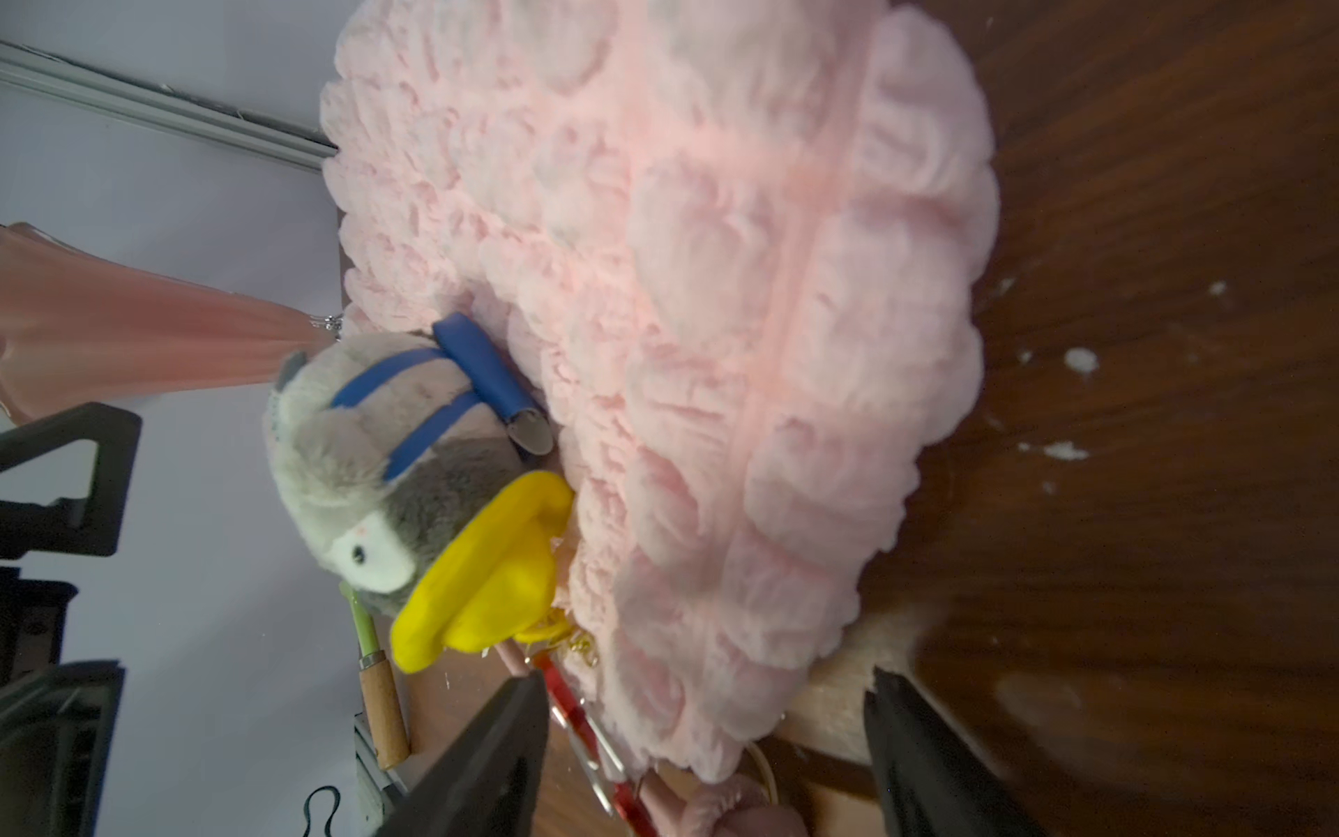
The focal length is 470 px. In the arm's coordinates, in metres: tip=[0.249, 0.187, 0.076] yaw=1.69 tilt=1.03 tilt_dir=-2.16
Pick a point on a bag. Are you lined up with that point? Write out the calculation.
Bag: pixel (725, 363)
Where the gripper would land, going straight down: (681, 686)
Error right in the image ~ 0.025 m
Error up in the image ~ 0.056 m
Image right, in the arm's axes = (cos(yaw), sin(yaw)) = (cos(1.69), sin(1.69)) = (-0.119, 0.993)
Image up, in the arm's axes = (-sin(yaw), cos(yaw)) = (-0.993, -0.119)
Move = error right * image right + error up * image up = 0.025 * (-0.119, 0.993) + 0.056 * (-0.993, -0.119) = (-0.059, 0.018) m
Target = tip + move = (0.249, 0.187) + (-0.059, 0.018) = (0.190, 0.205) m
Distance to move = sqrt((-0.059)**2 + 0.018**2) = 0.062 m
Lined up (within 0.02 m)? 0.062 >= 0.02, so no
